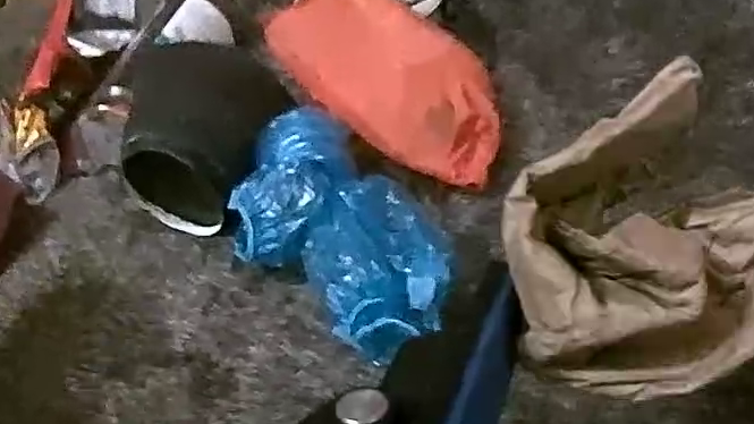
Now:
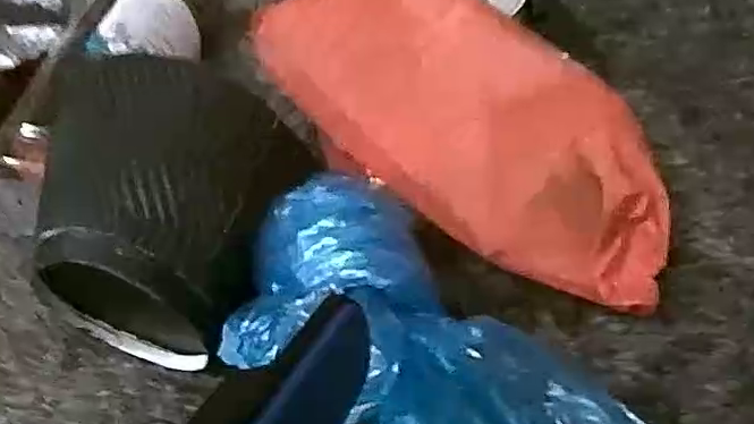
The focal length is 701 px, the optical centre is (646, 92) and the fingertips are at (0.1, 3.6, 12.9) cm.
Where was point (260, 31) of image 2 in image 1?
[270, 29]
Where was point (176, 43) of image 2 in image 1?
[217, 38]
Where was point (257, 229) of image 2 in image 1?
[258, 135]
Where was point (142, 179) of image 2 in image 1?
[191, 105]
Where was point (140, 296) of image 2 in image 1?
[184, 169]
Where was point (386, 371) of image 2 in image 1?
[314, 201]
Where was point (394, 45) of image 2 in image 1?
[351, 36]
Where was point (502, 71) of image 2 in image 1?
[413, 50]
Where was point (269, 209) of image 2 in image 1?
[266, 124]
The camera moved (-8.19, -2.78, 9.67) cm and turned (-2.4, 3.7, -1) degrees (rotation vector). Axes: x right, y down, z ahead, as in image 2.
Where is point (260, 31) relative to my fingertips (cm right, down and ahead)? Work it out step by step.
In image 1: (270, 29)
Lens distortion: too large to triangulate
Depth ≈ 19.2 cm
Right of the camera ≈ -11.9 cm
Down from the camera ≈ -1.9 cm
From the fingertips = (right, down, depth) - fingertips = (-11.9, -1.9, 19.2) - (0.1, 3.6, 12.9) = (-12.0, -5.5, 6.3) cm
Would the fingertips close on that exact spot? no
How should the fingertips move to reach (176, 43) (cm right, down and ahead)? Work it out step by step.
In image 1: (217, 38)
Lens distortion: too large to triangulate
Depth ≈ 22.8 cm
Right of the camera ≈ -18.4 cm
Down from the camera ≈ -1.9 cm
From the fingertips = (right, down, depth) - fingertips = (-18.4, -1.9, 22.8) - (0.1, 3.6, 12.9) = (-18.5, -5.5, 9.9) cm
Would the fingertips close on that exact spot? no
